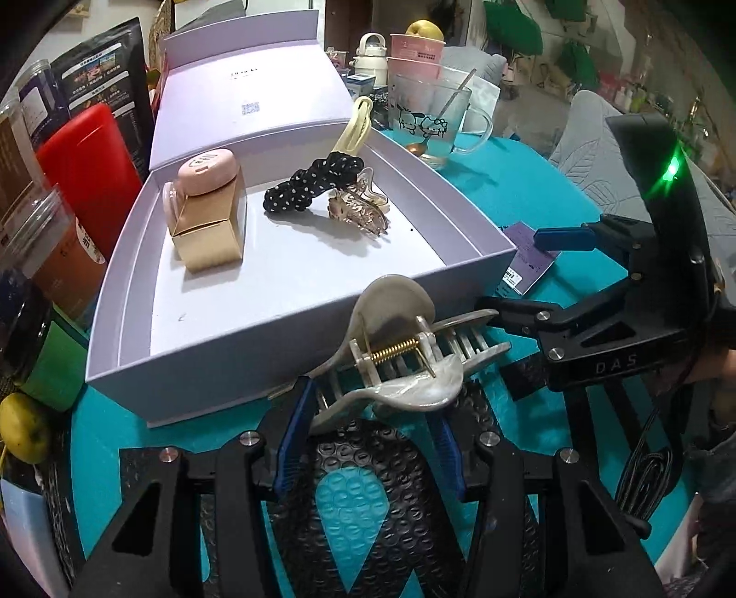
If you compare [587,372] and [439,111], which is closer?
[587,372]

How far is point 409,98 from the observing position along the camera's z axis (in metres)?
0.23

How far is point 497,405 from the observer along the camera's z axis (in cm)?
14.0

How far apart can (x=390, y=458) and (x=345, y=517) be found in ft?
0.12

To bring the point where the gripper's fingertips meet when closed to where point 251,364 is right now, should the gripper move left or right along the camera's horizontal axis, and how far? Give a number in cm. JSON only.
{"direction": "left", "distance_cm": 4.9}

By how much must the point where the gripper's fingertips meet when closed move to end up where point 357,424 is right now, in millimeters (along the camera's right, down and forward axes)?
(-4, 22, 2)

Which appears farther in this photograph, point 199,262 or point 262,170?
point 262,170

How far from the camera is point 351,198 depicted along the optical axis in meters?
0.20

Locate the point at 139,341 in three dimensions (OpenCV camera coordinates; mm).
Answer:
(-139, 19, 131)

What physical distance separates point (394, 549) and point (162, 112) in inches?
16.80

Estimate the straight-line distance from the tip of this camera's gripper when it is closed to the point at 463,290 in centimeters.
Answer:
6.7

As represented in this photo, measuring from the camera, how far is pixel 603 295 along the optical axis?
0.334ft

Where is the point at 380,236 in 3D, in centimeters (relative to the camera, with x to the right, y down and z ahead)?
(1.1, -5.8, 21.2)

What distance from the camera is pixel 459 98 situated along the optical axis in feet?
0.73

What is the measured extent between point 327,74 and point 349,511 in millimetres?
405

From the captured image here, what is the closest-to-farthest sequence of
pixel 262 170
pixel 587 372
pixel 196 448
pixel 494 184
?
pixel 587 372 → pixel 196 448 → pixel 262 170 → pixel 494 184

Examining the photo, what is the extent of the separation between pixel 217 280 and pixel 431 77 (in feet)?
1.36

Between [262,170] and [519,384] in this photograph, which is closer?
[519,384]

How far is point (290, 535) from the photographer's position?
0.10 metres

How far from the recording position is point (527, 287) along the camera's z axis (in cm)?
17.4

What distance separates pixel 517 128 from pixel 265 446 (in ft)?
7.72

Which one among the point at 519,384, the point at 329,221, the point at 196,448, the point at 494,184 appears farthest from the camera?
the point at 494,184

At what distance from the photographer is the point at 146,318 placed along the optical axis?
147 mm

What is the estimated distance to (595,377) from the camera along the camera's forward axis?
0.278ft

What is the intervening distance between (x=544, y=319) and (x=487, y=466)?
0.08 m

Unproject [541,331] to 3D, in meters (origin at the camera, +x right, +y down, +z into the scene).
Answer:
(0.082, 0.010, 0.114)

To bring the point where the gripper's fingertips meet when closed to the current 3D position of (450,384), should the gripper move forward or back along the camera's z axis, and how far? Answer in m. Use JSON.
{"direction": "back", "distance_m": 0.040}
